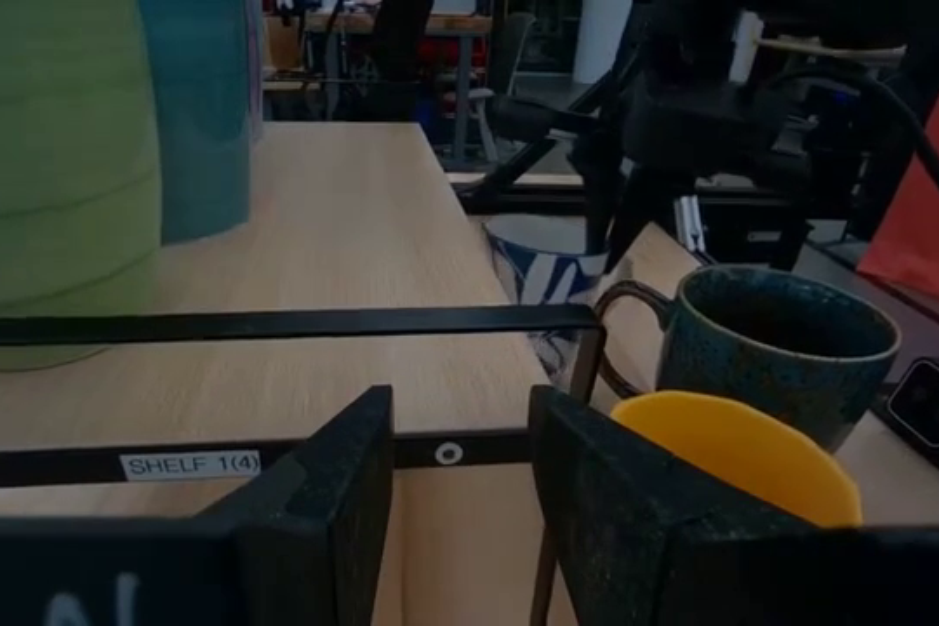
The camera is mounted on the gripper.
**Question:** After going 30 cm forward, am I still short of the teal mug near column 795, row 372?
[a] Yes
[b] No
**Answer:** [b] No

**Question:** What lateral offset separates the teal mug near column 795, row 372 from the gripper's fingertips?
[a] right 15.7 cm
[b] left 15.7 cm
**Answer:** [a] right 15.7 cm

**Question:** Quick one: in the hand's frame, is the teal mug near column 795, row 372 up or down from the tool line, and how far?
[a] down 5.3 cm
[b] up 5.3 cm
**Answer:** [a] down 5.3 cm

